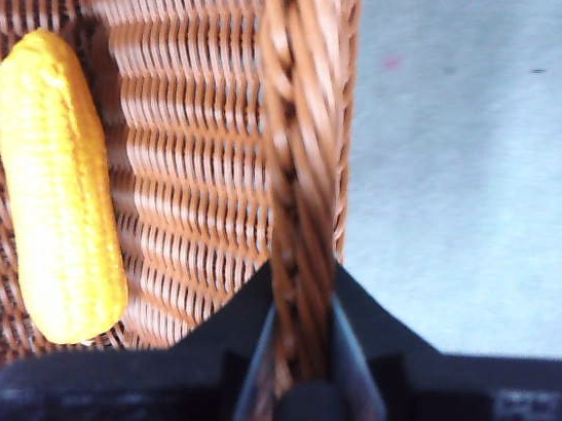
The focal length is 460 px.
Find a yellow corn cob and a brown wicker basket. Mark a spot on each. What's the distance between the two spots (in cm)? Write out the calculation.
Yellow corn cob: pixel (59, 185), depth ≈ 19.4 cm
Brown wicker basket: pixel (218, 134), depth ≈ 17.8 cm
Difference across the image ≈ 7.2 cm
Depth difference = 19.4 − 17.8 = 1.6 cm
Straight-line distance = √(difference across the image² + depth difference²) = √(7.2² + 1.6²) = 7.4 cm
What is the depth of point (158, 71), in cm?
19.2
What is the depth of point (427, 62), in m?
0.31
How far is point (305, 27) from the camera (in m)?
0.09
